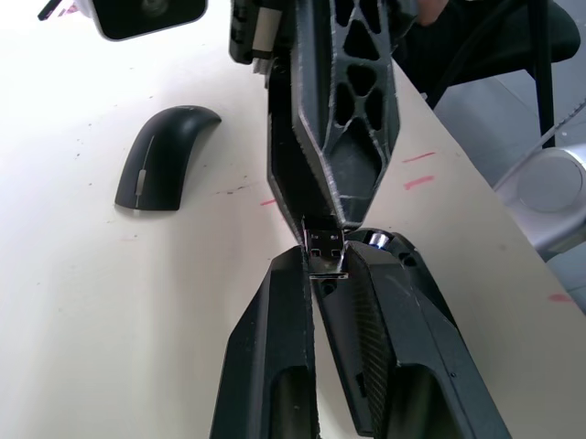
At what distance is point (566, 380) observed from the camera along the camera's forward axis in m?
0.15

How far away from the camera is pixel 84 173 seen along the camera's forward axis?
31.3 cm

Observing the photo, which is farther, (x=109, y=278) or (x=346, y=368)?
(x=109, y=278)

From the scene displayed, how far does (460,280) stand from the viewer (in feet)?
0.62

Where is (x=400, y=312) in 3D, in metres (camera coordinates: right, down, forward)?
(0.020, 0.017, 0.067)

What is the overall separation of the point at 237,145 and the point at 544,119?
0.93 m

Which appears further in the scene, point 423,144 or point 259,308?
point 423,144

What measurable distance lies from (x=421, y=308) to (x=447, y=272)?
137 millimetres

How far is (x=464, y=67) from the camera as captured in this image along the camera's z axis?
0.83 meters

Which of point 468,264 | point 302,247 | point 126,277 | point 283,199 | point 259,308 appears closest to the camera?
point 259,308

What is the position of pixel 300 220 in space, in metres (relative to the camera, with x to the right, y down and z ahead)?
(0.002, 0.000, 0.121)

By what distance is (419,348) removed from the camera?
0.06 metres

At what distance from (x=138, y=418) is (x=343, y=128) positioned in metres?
0.19

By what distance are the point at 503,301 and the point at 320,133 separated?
14.8 cm

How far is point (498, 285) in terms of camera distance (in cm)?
18.2

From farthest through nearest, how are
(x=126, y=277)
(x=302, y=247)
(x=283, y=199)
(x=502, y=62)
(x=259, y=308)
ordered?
(x=502, y=62) > (x=126, y=277) > (x=283, y=199) > (x=302, y=247) > (x=259, y=308)

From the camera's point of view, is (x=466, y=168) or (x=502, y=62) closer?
(x=466, y=168)

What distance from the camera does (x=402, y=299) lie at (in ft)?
0.23

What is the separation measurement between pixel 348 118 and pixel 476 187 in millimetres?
163

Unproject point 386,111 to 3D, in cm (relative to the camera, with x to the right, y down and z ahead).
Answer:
(2.3, -2.7, 8.8)

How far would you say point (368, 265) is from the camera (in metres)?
0.08

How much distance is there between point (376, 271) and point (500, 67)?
953mm

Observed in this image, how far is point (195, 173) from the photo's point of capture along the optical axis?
0.28 meters
